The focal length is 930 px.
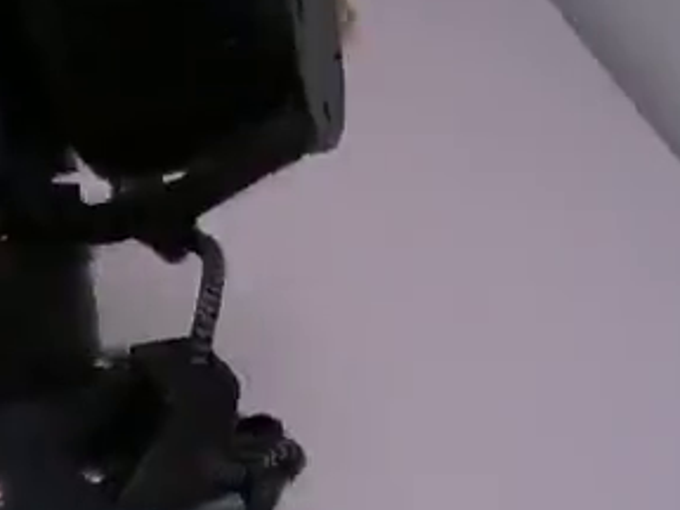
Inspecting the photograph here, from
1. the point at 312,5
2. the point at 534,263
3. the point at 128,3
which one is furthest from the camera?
the point at 534,263

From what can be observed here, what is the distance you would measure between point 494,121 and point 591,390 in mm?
189

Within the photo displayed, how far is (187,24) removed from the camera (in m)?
0.18

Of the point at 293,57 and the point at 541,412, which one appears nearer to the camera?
the point at 293,57

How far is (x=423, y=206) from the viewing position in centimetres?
48.0

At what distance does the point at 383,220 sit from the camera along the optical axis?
462mm

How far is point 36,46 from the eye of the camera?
0.19 meters

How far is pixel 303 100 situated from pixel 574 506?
0.24 meters

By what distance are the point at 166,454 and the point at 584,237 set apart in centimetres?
35.2

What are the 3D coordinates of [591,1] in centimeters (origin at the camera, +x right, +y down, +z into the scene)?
(16.8, -17.2, 67.1)

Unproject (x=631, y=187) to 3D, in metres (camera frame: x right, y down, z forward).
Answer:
(0.158, -0.036, 0.540)

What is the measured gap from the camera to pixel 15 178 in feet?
0.70

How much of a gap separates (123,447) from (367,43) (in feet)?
1.40

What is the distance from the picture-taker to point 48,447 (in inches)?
7.07

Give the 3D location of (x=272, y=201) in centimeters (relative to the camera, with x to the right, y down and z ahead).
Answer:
(-3.3, -2.5, 45.1)

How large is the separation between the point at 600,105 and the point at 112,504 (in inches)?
19.15

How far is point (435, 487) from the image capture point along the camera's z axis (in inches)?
14.20

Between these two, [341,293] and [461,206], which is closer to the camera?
[341,293]

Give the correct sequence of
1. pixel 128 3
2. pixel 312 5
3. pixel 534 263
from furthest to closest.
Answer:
pixel 534 263 > pixel 312 5 > pixel 128 3

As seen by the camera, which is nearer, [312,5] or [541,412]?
[312,5]

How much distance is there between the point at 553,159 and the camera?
539mm

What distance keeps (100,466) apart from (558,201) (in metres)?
0.38

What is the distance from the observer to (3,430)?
18.1 cm
